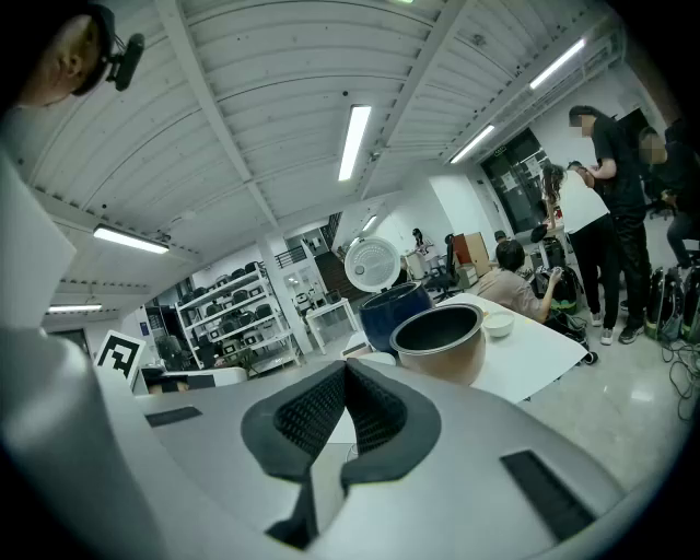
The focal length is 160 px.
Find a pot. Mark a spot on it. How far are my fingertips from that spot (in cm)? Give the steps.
Where the fingertips would meet: pixel (336, 354), depth ~ 10.7 cm
Pot: pixel (389, 307), depth ~ 51.5 cm
Forward = object depth - fingertip depth = 51.5 - 10.7 = 40.8 cm
Right of the fingertips ~ 14.4 cm
Down from the fingertips ~ 4.6 cm
Distance = sqrt(forward**2 + right**2 + down**2) = sqrt(40.8**2 + 14.4**2 + 4.6**2) = 43.5 cm
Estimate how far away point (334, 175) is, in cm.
270.6
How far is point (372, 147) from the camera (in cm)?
227.5
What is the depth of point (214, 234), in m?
2.65
